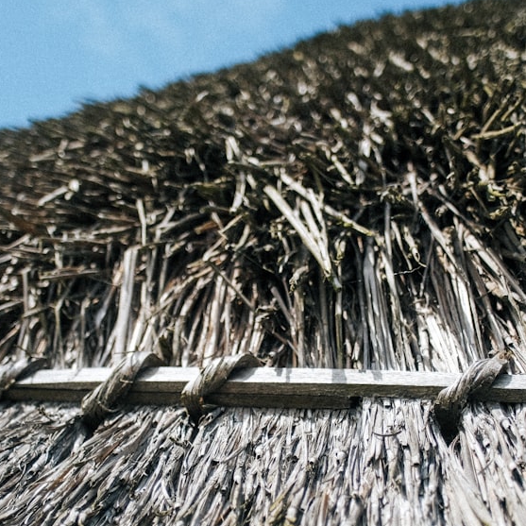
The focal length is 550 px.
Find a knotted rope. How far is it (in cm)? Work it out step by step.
Pixel: (115, 386)
Endpoints: (83, 420), (150, 351)
Size in pixels = √((150 - 83)² + (420 - 351)²) = 96 px
Physical size ≈ 9.0 cm
Distance = focal length · physical size / size in pixels = 550 · 9.0 / 96 = 51.6 cm
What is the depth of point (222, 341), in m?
0.564
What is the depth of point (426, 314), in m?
0.524
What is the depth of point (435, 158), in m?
0.666
